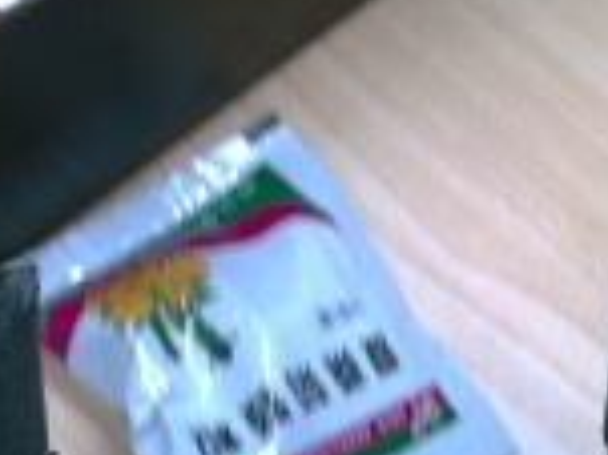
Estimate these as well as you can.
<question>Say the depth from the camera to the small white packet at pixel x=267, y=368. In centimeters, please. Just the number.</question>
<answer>13.8</answer>
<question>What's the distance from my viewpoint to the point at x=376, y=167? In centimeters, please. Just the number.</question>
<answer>18.7</answer>
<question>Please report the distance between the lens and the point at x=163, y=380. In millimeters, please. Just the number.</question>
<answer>137</answer>
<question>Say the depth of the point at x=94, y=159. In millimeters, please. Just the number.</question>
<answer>155</answer>
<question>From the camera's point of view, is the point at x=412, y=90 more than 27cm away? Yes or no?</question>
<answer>No</answer>
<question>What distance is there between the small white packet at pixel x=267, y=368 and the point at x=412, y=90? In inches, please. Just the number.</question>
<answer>3.4</answer>
